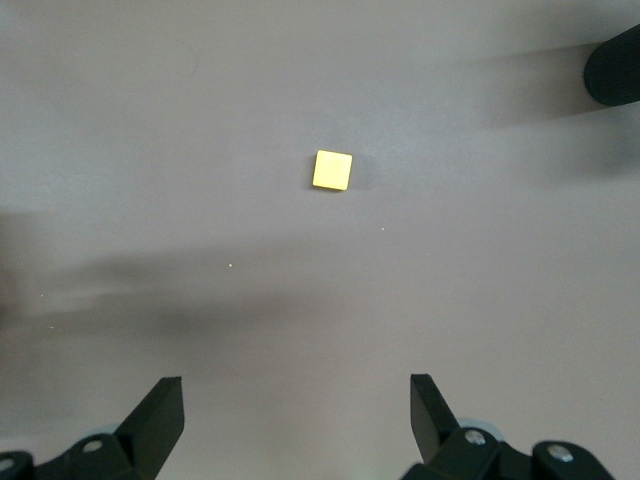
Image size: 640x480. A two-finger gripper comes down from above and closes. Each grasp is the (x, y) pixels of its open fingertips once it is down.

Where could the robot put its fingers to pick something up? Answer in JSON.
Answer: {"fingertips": [[308, 167], [355, 175]]}

